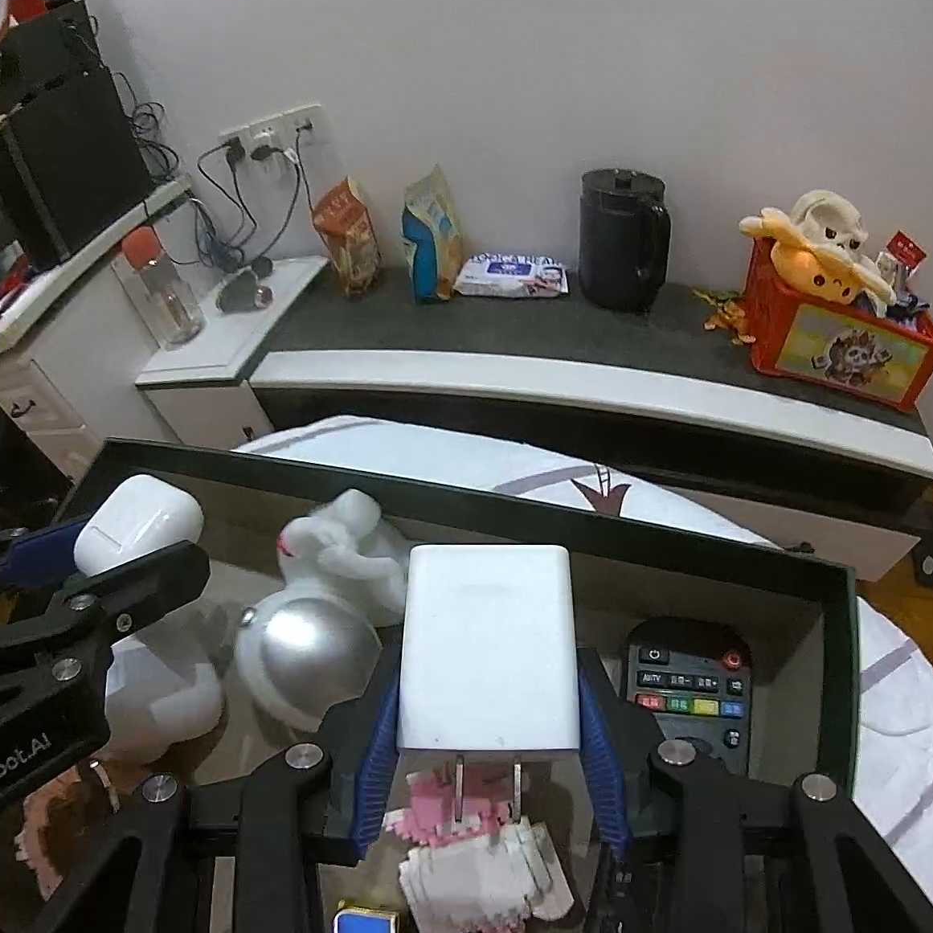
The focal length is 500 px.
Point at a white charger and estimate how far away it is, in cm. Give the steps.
Pixel: (488, 646)
Opposite edges: (403, 652), (574, 652)
Span in the image = 574 - 403 = 171 px
True span: about 3.9 cm
Depth = focal length * true span / span in the image = 500 * 3.9 / 171 = 11.4 cm
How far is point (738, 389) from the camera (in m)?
0.647
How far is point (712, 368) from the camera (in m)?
0.673
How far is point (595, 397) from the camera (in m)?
0.654
